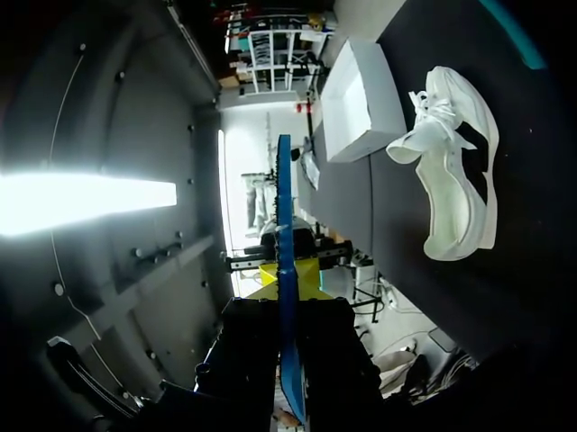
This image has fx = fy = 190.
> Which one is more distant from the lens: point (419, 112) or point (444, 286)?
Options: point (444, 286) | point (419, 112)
point (444, 286)
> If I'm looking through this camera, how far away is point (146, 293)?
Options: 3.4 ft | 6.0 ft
6.0 ft
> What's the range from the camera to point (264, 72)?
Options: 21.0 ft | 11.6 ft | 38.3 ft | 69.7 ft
11.6 ft
